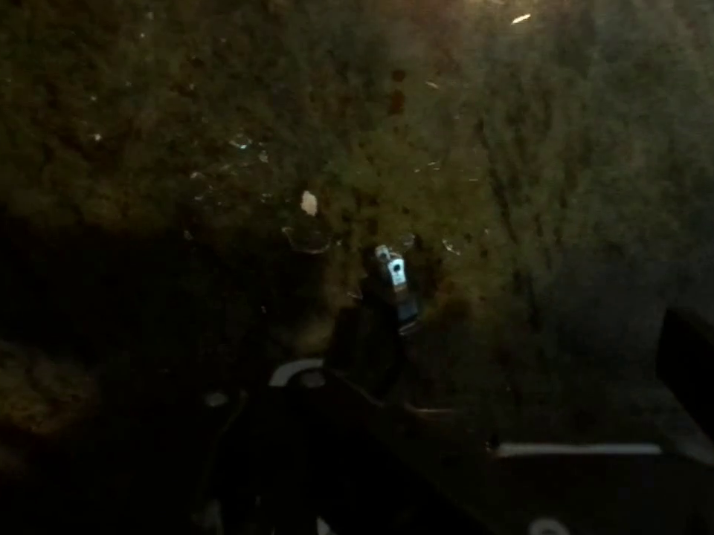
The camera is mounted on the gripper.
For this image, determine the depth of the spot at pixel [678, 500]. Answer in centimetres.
8.0cm
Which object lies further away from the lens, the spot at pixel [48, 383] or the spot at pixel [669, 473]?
the spot at pixel [48, 383]
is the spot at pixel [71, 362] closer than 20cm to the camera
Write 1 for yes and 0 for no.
0
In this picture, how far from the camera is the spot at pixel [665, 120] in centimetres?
24.5cm
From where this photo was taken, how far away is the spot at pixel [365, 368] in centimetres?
27.4cm
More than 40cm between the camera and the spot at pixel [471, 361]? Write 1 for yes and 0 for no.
0
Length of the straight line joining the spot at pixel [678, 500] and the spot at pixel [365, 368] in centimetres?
19.9cm
